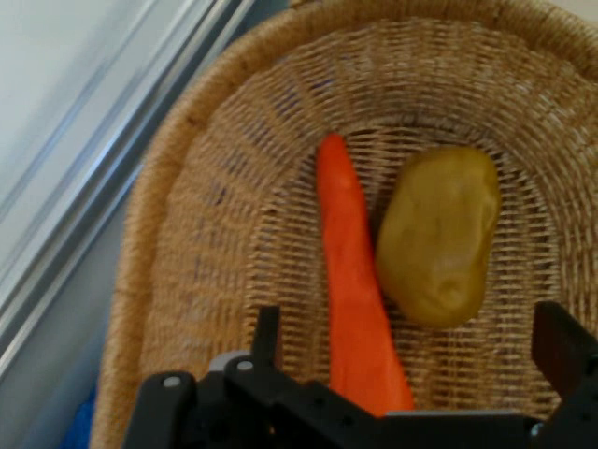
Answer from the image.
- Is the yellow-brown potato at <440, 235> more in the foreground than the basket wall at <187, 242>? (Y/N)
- Y
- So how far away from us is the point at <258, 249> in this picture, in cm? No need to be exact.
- 34 cm
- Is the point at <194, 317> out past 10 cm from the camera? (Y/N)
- Y
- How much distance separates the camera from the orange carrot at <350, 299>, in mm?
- 288 mm
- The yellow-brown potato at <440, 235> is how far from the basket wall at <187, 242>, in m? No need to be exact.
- 0.14 m
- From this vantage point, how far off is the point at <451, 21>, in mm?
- 297 mm
